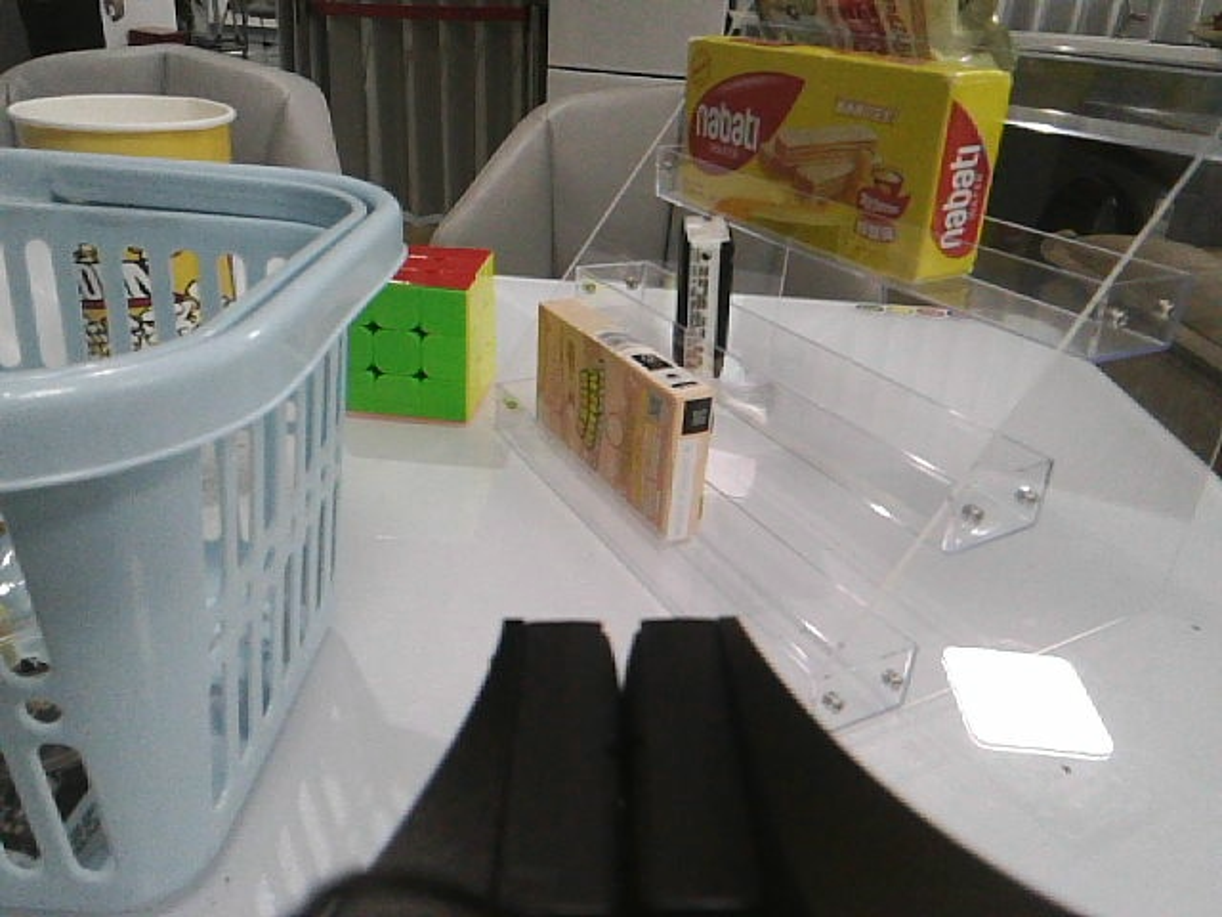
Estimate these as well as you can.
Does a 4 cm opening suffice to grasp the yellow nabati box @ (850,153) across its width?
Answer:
no
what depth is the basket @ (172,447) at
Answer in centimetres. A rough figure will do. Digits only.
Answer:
20
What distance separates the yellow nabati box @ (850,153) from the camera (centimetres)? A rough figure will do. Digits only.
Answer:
44
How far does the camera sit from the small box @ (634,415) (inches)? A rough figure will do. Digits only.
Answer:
19
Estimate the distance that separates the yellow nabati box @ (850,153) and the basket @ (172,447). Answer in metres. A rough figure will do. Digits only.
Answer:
0.35
